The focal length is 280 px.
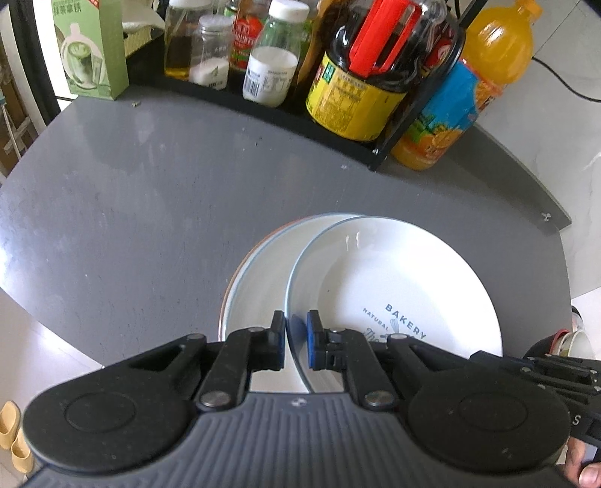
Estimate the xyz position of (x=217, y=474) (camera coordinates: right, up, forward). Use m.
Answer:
(-0.014, -0.040, 0.036)

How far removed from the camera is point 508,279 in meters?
0.332

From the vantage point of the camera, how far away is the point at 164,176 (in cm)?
24.1

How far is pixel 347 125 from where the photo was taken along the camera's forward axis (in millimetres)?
272

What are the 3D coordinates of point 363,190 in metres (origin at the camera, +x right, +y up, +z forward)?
(0.073, 0.067, 0.302)

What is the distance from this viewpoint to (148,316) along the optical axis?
0.193 metres

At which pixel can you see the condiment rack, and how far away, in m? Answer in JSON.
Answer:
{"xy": [263, 109], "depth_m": 0.287}

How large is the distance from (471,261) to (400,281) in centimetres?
18.9

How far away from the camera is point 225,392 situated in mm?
61

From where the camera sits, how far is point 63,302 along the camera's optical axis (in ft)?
0.561

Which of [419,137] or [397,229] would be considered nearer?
[397,229]

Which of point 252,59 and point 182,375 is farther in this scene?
point 252,59

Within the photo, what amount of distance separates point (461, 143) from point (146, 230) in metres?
0.517

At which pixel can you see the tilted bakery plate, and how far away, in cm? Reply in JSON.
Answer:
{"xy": [394, 285], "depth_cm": 19.9}

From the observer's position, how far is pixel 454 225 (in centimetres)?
33.0

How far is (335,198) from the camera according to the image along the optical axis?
0.938ft

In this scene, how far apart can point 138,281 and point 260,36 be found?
10.80 inches

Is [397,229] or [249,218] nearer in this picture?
[397,229]

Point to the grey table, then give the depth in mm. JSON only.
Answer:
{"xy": [132, 210], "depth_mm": 219}

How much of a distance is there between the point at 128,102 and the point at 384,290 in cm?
35.2
